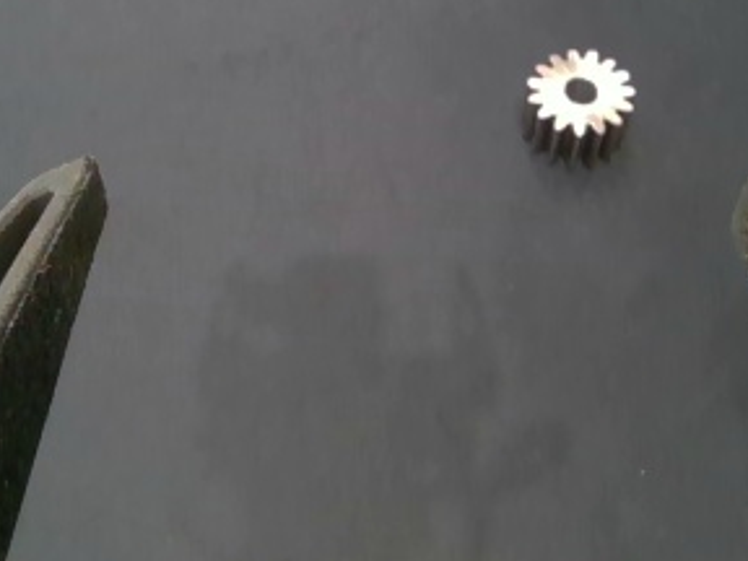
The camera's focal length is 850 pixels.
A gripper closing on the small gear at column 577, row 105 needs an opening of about 4.6 cm.
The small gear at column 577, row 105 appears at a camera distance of 39.8 cm.
